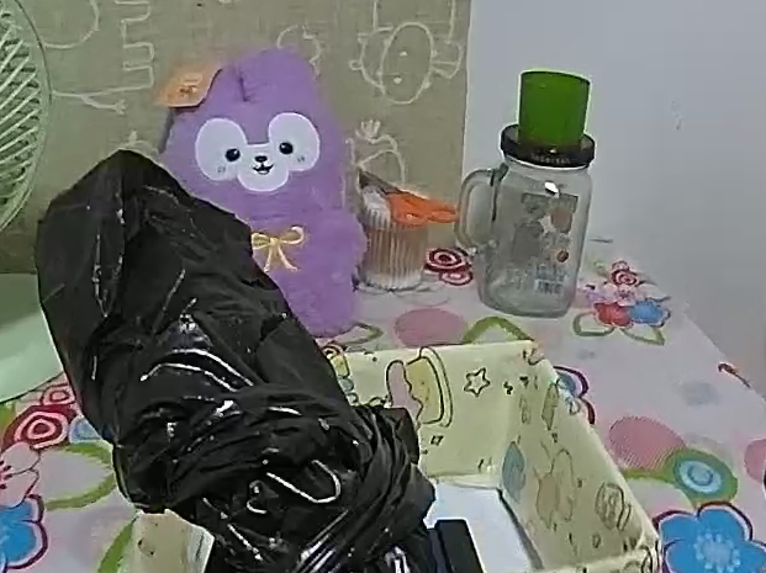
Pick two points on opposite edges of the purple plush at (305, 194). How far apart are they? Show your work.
Physical size ~ 17.6 cm
Edge pixels: (211, 84), (360, 258)
Size in the image = sqrt((360 - 211)**2 + (258 - 84)**2) = 229 px
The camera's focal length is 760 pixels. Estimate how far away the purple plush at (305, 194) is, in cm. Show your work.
Depth = focal length * physical size / size in the image = 760 * 17.6 / 229 = 58.4 cm
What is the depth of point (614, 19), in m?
0.61
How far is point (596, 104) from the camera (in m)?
0.66
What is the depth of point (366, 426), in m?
0.10
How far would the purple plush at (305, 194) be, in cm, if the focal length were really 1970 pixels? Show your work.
Depth = focal length * physical size / size in the image = 1970 * 17.6 / 229 = 151.4 cm
